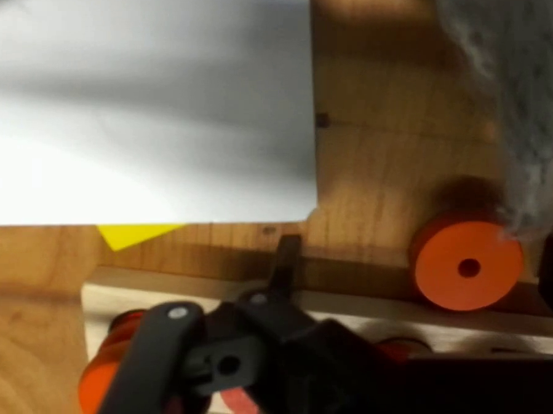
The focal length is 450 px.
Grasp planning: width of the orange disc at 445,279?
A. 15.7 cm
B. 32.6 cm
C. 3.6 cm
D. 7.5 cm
C
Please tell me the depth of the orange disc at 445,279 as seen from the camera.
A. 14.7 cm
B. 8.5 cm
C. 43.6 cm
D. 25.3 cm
A
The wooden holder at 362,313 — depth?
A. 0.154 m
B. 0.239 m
A
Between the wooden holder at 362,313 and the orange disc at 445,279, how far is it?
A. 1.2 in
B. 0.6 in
A
